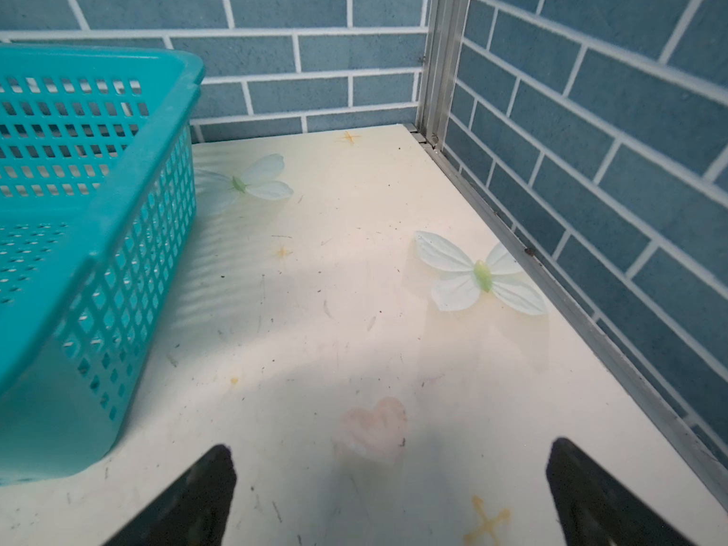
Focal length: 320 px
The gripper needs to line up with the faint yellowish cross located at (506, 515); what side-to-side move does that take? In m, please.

0.06 m right

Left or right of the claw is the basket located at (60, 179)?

Left

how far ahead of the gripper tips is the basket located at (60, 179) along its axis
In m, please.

0.19 m

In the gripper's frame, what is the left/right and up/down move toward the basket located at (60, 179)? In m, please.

0.26 m left; 0.03 m up

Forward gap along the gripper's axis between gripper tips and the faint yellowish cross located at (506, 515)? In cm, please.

3 cm

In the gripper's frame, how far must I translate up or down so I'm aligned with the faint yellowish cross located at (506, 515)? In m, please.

0.08 m down

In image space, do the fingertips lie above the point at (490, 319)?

No

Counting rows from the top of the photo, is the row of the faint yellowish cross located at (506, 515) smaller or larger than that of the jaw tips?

Larger

